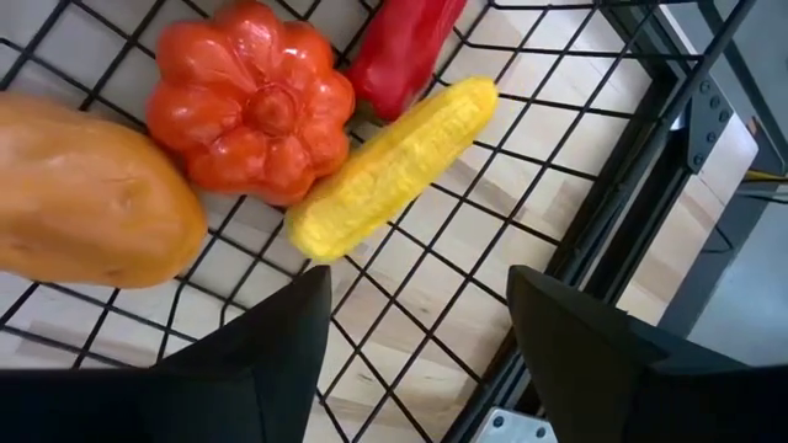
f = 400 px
If the orange-red pumpkin and the red pepper @ (400, 51) are sorted by x with reverse=True, which ends up last, the orange-red pumpkin or the red pepper @ (400, 51)?
=> The orange-red pumpkin.
Suppose the orange-red pumpkin moved straight down the image without any sideways drift. Would it end up in the right half of the frame?
=> No.
